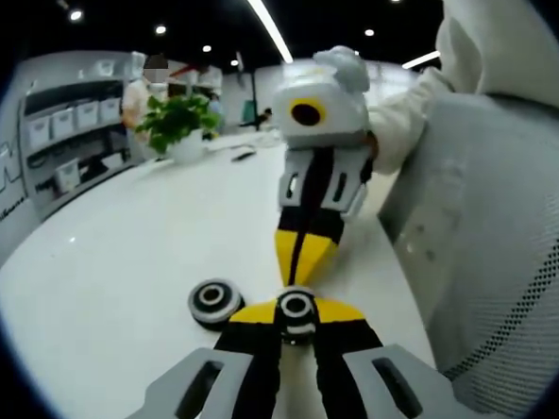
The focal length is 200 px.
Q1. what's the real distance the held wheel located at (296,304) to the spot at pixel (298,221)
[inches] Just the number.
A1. 2.6

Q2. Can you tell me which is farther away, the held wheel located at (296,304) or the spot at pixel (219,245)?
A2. spot at pixel (219,245)

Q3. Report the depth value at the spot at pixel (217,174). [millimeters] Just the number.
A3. 520

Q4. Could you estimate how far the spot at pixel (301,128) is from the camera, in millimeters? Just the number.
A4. 152

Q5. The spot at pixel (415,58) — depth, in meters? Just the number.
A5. 3.038

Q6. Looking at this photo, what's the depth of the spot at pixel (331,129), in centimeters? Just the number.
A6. 14.5

